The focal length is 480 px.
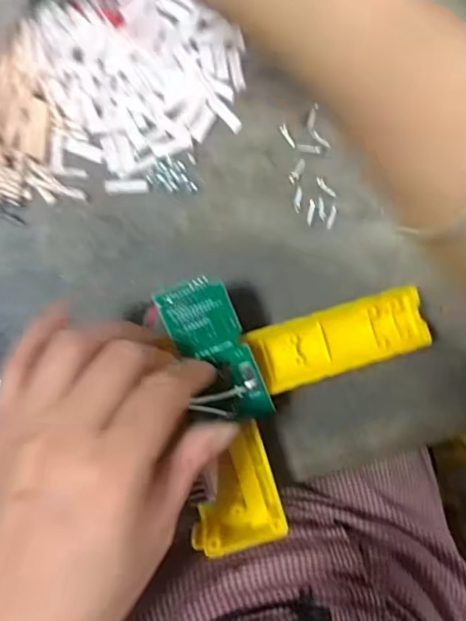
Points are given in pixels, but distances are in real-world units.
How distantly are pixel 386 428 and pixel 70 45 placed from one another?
27.7 cm

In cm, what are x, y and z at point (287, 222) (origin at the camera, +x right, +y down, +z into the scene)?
(3.2, -5.0, 27.6)

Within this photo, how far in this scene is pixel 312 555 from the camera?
1.231ft

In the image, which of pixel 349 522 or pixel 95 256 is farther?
pixel 349 522

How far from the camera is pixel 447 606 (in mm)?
388

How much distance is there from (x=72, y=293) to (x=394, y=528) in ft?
1.162

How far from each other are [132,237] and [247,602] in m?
0.279

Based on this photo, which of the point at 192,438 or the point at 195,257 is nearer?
the point at 192,438

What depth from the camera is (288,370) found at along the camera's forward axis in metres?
0.257

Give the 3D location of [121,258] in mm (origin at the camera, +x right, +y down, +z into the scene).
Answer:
(-62, -29, 270)

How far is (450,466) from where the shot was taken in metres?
1.004

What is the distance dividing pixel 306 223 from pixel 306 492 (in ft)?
0.911

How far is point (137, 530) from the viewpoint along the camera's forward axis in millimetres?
166

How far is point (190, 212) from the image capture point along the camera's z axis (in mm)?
272

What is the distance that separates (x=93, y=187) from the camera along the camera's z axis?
268mm

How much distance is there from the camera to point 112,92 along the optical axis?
0.267 m

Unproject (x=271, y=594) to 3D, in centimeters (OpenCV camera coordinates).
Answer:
(2.9, 21.2, 35.6)

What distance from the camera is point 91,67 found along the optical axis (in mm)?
265

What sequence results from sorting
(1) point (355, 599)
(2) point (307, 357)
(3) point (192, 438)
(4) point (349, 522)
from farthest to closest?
(4) point (349, 522)
(1) point (355, 599)
(2) point (307, 357)
(3) point (192, 438)

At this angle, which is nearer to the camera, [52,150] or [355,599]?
[52,150]

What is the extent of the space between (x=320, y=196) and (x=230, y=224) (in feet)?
0.178

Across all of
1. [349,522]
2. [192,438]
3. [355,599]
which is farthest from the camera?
[349,522]

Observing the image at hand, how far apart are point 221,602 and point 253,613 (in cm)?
2.5
